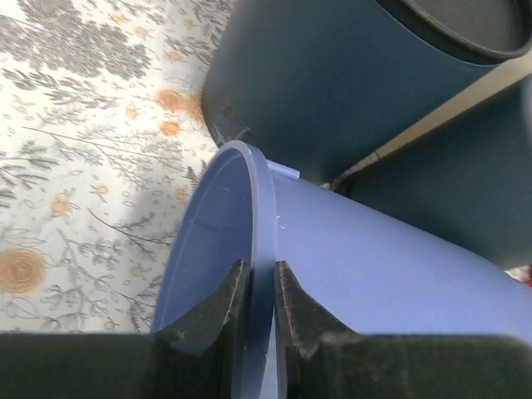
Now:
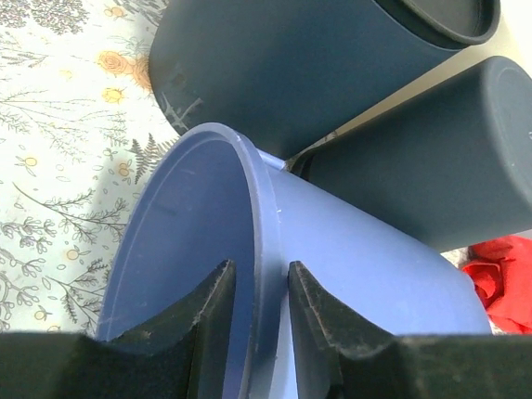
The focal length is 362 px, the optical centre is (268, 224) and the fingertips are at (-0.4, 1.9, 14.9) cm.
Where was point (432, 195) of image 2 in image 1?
[480, 210]
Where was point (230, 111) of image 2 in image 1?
[273, 137]
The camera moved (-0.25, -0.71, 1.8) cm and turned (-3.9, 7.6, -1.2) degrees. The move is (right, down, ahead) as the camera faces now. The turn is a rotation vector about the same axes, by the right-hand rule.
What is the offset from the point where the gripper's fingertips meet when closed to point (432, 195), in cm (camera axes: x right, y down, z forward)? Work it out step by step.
Match in image 1: (480, 210)
Lens distortion: small, but the parallax is too slight for a reliable depth
Depth ~ 30.9 cm
Right of the camera = (x - centre x) * depth / focal length = (432 - 268) * 30.9 / 362 = 14.0 cm
Down from the camera = (y - centre y) * depth / focal length = (195 - 224) * 30.9 / 362 = -2.5 cm
Offset = (right, down, depth) - fingertips = (14.0, -2.5, 30.9) - (-0.4, 1.9, 14.9) = (14.4, -4.4, 16.0) cm
Between the fingers? no
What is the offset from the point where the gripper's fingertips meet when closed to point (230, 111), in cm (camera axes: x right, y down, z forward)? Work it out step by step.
Match in image 1: (273, 137)
Lens distortion: small
Corrected for the turn = (273, 137) rotated by (3.9, -7.6, 1.2) degrees = (227, 109)
Disparity in x = 227 - 230 = -3 px, too small to triangulate
Depth ~ 33.8 cm
Right of the camera = (x - centre x) * depth / focal length = (230 - 268) * 33.8 / 362 = -3.5 cm
Down from the camera = (y - centre y) * depth / focal length = (111 - 224) * 33.8 / 362 = -10.6 cm
Offset = (right, down, depth) - fingertips = (-3.5, -10.6, 33.8) - (-0.4, 1.9, 14.9) = (-3.1, -12.5, 18.9) cm
Between the fingers? no
